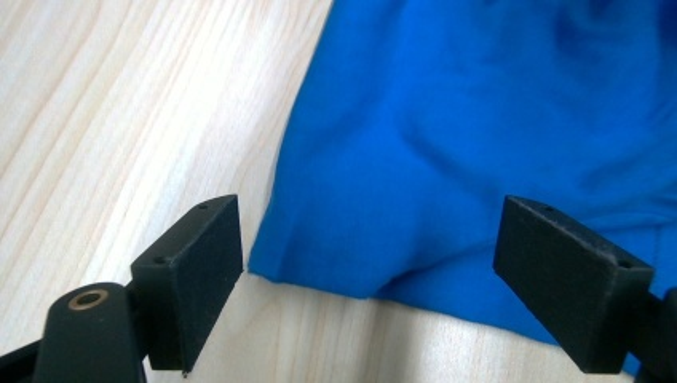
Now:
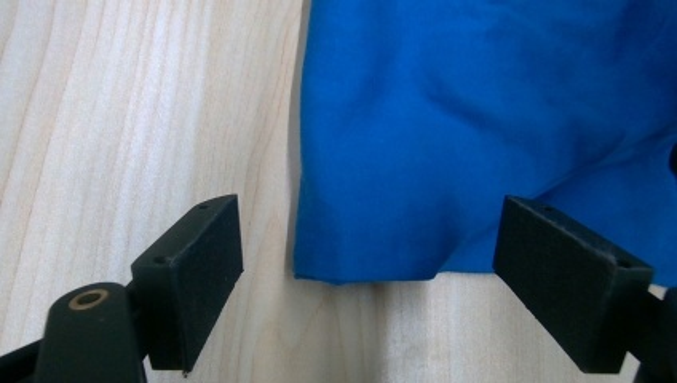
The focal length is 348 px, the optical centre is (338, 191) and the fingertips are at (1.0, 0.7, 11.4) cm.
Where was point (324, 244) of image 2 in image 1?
[274, 246]
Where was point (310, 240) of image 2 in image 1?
[264, 240]
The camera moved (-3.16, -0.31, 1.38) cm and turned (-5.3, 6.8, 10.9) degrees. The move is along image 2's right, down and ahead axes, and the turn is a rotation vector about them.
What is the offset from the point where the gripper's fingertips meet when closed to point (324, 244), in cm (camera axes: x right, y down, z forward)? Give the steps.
In image 1: (274, 246)
Lens distortion: small
Without the rotation = (274, 246) rotated by (5.3, -6.8, -10.9) degrees = (240, 230)
Shift in x = 240 − 324 = -84 px
Pixels from centre = 240 − 338 = -98 px
Depth = (focal length × move right − pixels from centre × move ahead) / shift = (348 × (-3.16) − (-98) × 1.38) / (-84) = (-1099.68 − (-135.24)) / (-84) = -964.44 / (-84) = 11.5 cm
Right of the camera = (x − centre x) × depth / focal length = (324 − 338) × 11.5 / 348 = -0.5 cm
Down from the camera = (y − centre y) × depth / focal length = (244 − 191) × 11.5 / 348 = 1.8 cm
Offset = (right, down, depth) − fingertips = (-0.5, 1.8, 11.5) − (1.0, 0.7, 11.4) = (-1.5, 1.1, 0.1) cm
Between the fingers? maybe
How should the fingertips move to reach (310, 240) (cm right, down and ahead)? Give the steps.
In image 1: (264, 240)
Lens distortion: small
Without the rotation = (264, 240) rotated by (5.3, -6.8, -10.9) degrees = (229, 226)
Shift in x = 229 − 310 = -81 px
Pixels from centre = 229 − 338 = -109 px
Depth = (focal length × move right − pixels from centre × move ahead) / shift = (348 × (-3.16) − (-109) × 1.38) / (-81) = (-1099.68 − (-150.42)) / (-81) = -949.26 / (-81) = 11.7 cm
Right of the camera = (x − centre x) × depth / focal length = (310 − 338) × 11.7 / 348 = -0.9 cm
Down from the camera = (y − centre y) × depth / focal length = (240 − 191) × 11.7 / 348 = 1.6 cm
Offset = (right, down, depth) − fingertips = (-0.9, 1.6, 11.7) − (1.0, 0.7, 11.4) = (-1.9, 0.9, 0.3) cm
Between the fingers? yes
